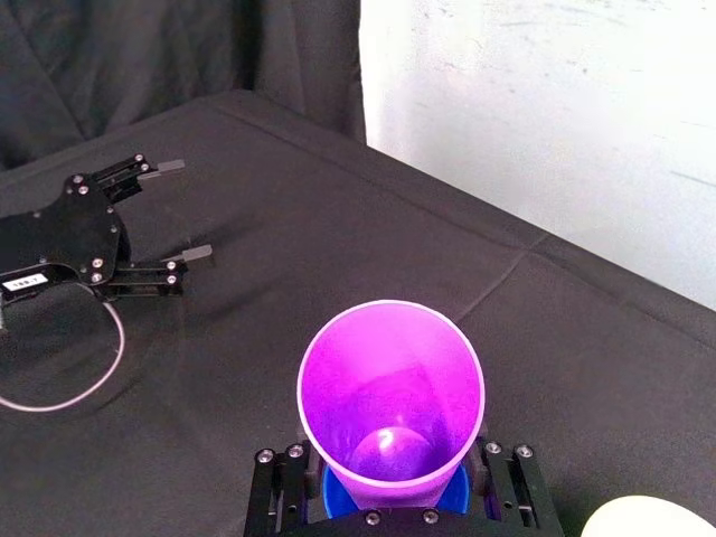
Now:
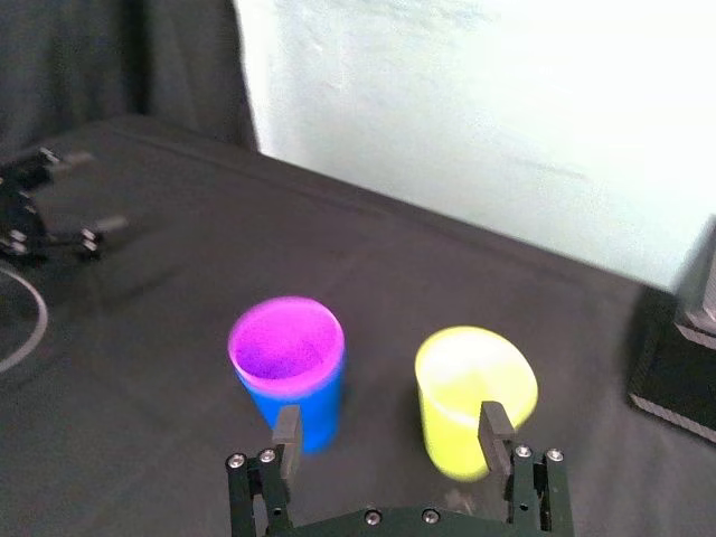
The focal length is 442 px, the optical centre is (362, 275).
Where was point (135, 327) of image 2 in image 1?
[219, 356]
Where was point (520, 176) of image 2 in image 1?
[683, 194]
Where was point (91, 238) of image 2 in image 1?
[172, 269]
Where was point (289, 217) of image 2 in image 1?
[397, 234]
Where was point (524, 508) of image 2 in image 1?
on the gripper
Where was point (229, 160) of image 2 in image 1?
[335, 153]
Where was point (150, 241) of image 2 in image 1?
[243, 247]
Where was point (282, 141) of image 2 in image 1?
[391, 126]
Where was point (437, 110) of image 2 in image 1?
[584, 103]
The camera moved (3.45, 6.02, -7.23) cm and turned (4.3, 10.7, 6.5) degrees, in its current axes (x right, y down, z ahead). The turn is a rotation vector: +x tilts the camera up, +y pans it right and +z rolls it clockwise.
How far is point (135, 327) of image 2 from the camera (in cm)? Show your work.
Same point in image 1: (219, 356)
Lens distortion: small
Without the rotation = (219, 356) rotated by (-4.3, -10.7, -6.5) degrees = (131, 422)
Disparity in y = 422 - 327 = 95 px
Pixels from centre = 422 - 275 = 147 px
Depth = (focal length * move down - pixels from centre * move ahead) / disparity = (442 * 6.02 - 147 * (-7.23)) / 95 = (2660.84 - (-1062.81)) / 95 = 3723.65 / 95 = 39.2 cm
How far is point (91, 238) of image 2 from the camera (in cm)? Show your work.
Same point in image 1: (172, 269)
Lens distortion: small
Without the rotation = (172, 269) rotated by (-4.3, -10.7, -6.5) degrees = (66, 332)
Disparity in y = 332 - 238 = 94 px
Pixels from centre = 332 - 275 = 57 px
Depth = (focal length * move down - pixels from centre * move ahead) / disparity = (442 * 6.02 - 57 * (-7.23)) / 94 = (2660.84 - (-412.11)) / 94 = 3072.95 / 94 = 32.7 cm
